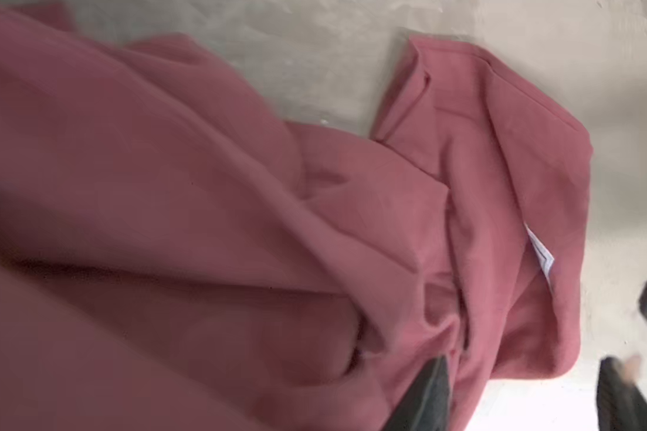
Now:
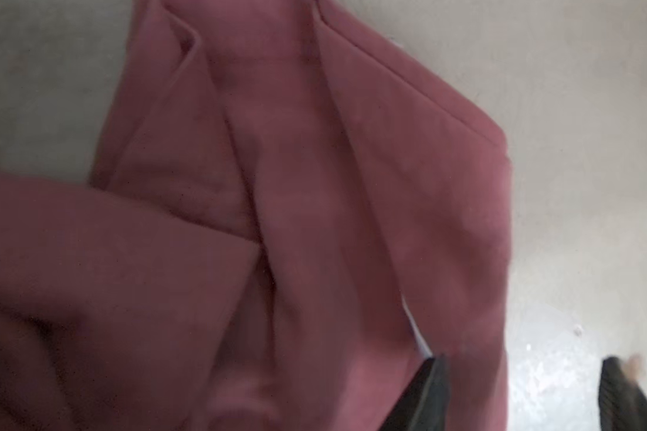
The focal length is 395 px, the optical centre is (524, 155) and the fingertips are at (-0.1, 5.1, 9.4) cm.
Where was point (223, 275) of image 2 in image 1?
[435, 202]
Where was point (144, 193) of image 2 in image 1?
[399, 153]
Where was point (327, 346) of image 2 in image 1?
[486, 248]
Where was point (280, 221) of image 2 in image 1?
[461, 178]
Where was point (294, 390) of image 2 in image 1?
[465, 272]
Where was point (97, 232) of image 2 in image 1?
[388, 167]
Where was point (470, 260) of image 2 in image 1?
[570, 200]
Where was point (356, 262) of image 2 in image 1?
[499, 206]
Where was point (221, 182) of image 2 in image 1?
[432, 154]
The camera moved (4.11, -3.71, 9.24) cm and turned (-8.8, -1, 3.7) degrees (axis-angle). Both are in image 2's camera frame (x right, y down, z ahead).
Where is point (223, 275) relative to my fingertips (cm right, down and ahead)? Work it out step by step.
Match in image 1: (435, 202)
Lens distortion: small
With the camera's turn undone = (435, 202) rotated by (8.8, 1, -3.7) degrees = (444, 146)
Disparity in x = 444 − 223 = 221 px
Pixels from centre = 444 − 524 = -80 px
Depth = (focal length × move right − pixels from centre × move ahead) / disparity = (395 × 4.11 − (-80) × 9.24) / 221 = (1623.45 − (-739.2)) / 221 = 2362.65 / 221 = 10.7 cm
Right of the camera ≈ -8.1 cm
Down from the camera ≈ 3.1 cm
Offset = (right, down, depth) − fingertips = (-8.1, 3.1, 10.7) − (-0.1, 5.1, 9.4) = (-8.0, -2.0, 1.3) cm
Between the fingers? no
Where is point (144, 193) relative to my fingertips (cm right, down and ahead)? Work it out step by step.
Match in image 1: (399, 153)
Lens distortion: small
With the camera's turn undone = (399, 153) rotated by (8.8, 1, -3.7) degrees = (403, 100)
Disparity in x = 403 − 144 = 259 px
Pixels from centre = 403 − 524 = -121 px
Depth = (focal length × move right − pixels from centre × move ahead) / disparity = (395 × 4.11 − (-121) × 9.24) / 259 = (1623.45 − (-1118.04)) / 259 = 2741.49 / 259 = 10.6 cm
Right of the camera = (x − centre x) × depth / focal length = (144 − 524) × 10.6 / 395 = -10.2 cm
Down from the camera = (y − centre y) × depth / focal length = (193 − 155) × 10.6 / 395 = 1.0 cm
Offset = (right, down, depth) − fingertips = (-10.2, 1.0, 10.6) − (-0.1, 5.1, 9.4) = (-10.1, -4.1, 1.2) cm
Between the fingers? no
